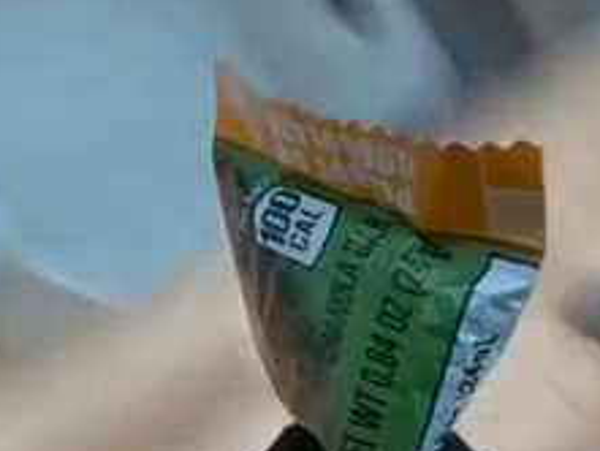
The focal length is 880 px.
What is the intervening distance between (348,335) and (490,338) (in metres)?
0.013

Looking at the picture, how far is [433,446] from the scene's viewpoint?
0.083 meters

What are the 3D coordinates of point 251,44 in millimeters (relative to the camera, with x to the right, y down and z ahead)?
(-22, -80, 402)

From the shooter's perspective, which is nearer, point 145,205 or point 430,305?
point 430,305

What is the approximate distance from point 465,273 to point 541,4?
1.631 feet

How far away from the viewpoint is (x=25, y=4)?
0.349 m

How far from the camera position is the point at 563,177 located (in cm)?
51.4

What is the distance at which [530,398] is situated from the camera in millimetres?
426

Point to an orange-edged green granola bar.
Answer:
(384, 305)

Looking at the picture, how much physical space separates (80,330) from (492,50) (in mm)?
312

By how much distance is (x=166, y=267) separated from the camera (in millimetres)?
339

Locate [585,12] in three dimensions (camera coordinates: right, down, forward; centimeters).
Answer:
(16.4, -12.1, 52.1)

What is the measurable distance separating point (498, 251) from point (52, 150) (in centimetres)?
27.8

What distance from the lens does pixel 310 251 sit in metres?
0.087

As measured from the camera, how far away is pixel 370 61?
0.368 m

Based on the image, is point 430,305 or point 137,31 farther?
point 137,31

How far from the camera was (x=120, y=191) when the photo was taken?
0.340 m

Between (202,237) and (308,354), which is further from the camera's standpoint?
(202,237)
